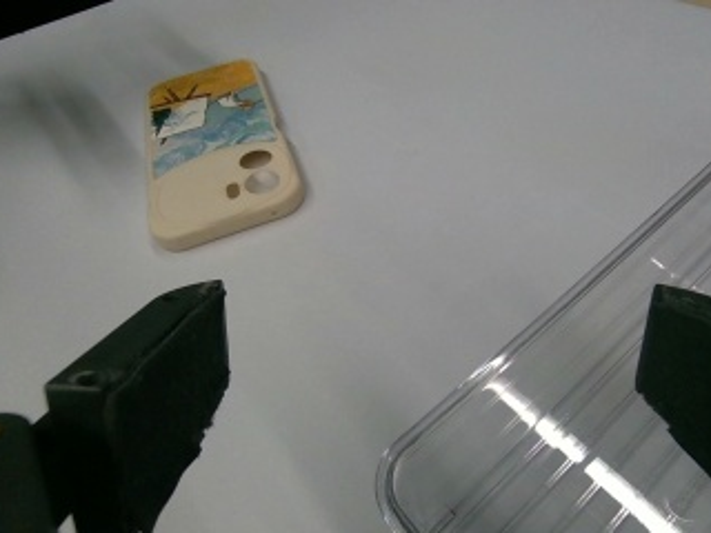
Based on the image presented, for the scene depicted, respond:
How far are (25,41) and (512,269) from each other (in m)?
0.481

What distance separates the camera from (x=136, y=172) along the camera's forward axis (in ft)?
0.959

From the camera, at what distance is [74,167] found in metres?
0.307

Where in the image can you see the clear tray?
(627, 425)

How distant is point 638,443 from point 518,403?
0.039 meters

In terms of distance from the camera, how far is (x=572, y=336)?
0.177 metres

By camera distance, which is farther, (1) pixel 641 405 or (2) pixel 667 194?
(2) pixel 667 194

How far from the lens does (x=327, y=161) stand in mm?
265

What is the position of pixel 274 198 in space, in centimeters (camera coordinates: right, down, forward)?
(-4.1, -3.5, 25.0)

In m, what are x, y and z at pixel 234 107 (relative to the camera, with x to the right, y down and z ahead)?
(-0.074, -0.098, 0.301)

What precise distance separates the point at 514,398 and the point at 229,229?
15.7 centimetres

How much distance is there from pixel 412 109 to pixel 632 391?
0.627 feet

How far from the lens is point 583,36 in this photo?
0.296 metres

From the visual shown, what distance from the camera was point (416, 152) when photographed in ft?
0.843

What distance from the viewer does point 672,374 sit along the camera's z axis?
0.258 feet

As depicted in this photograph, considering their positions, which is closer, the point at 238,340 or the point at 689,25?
the point at 238,340

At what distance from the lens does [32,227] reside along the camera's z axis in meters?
0.278

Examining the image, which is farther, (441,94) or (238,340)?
(441,94)
